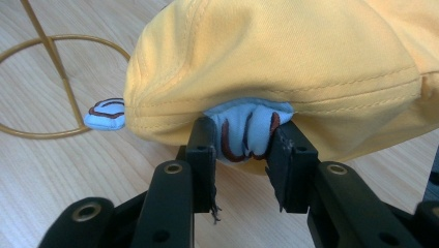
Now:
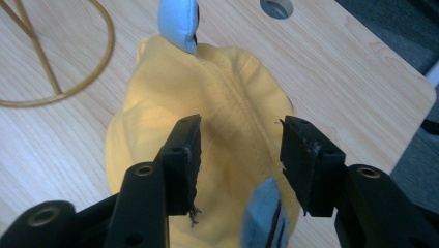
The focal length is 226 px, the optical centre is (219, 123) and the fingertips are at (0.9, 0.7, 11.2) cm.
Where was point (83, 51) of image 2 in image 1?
[108, 89]
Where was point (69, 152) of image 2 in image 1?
[87, 184]
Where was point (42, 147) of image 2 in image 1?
[59, 178]
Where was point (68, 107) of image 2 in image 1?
[90, 140]
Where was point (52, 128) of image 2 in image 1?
[71, 159]
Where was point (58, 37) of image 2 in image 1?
[86, 78]
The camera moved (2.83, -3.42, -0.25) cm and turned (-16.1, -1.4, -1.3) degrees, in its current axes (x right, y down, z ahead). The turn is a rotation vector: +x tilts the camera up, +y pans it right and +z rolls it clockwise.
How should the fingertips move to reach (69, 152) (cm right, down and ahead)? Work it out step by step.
Match in image 1: (87, 184)
Lens distortion: small
Corrected for the turn = (87, 184) rotated by (16.1, 1.4, 1.3) degrees = (98, 116)
Disparity in y = 116 − 152 = -36 px
Pixels from centre = 116 − 123 = -7 px
Depth = (focal length × move down − pixels from centre × move ahead) / disparity = (226 × (-3.42) − (-7) × (-0.25)) / (-36) = (-772.92 − 1.75) / (-36) = -774.67 / (-36) = 21.5 cm
Right of the camera = (x − centre x) × depth / focal length = (69 − 219) × 21.5 / 226 = -14.3 cm
Down from the camera = (y − centre y) × depth / focal length = (152 − 123) × 21.5 / 226 = 2.8 cm
From the fingertips = (right, down, depth) − fingertips = (-14.3, 2.8, 21.5) − (0.9, 0.7, 11.2) = (-15.2, 2.1, 10.3) cm
Between the fingers? no
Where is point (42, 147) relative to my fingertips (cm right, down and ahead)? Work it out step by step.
Match in image 1: (59, 178)
Lens distortion: small
Corrected for the turn = (59, 178) rotated by (16.1, 1.4, 1.3) degrees = (71, 110)
Disparity in y = 110 − 147 = -37 px
Pixels from centre = 110 − 123 = -13 px
Depth = (focal length × move down − pixels from centre × move ahead) / disparity = (226 × (-3.42) − (-13) × (-0.25)) / (-37) = (-772.92 − 3.25) / (-37) = -776.17 / (-37) = 21.0 cm
Right of the camera ≈ -16.6 cm
Down from the camera ≈ 2.2 cm
From the fingertips = (right, down, depth) − fingertips = (-16.6, 2.2, 21.0) − (0.9, 0.7, 11.2) = (-17.5, 1.5, 9.8) cm
Between the fingers? no
